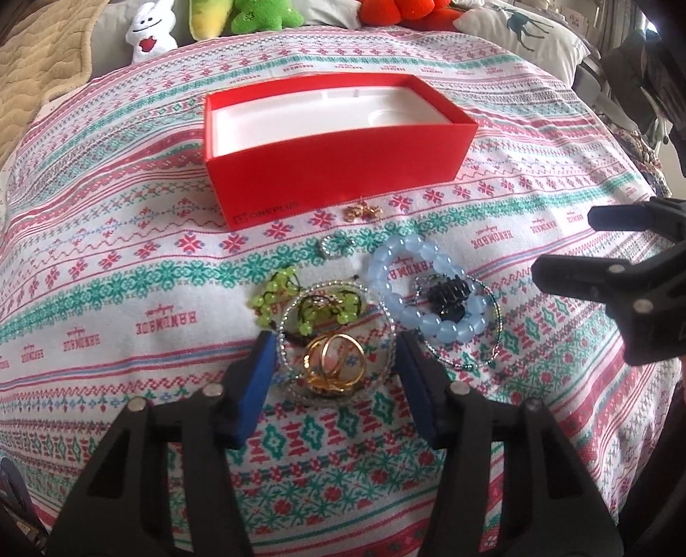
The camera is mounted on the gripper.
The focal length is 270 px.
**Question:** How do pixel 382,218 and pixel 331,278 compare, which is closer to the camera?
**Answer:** That's pixel 331,278.

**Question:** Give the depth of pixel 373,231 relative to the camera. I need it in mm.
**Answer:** Close to 166 millimetres.

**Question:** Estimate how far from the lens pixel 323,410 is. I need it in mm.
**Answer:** Roughly 112 millimetres from the viewpoint.

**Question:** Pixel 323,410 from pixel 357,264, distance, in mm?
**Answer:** The distance is about 80 millimetres.

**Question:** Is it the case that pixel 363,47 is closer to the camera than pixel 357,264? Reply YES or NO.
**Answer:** NO

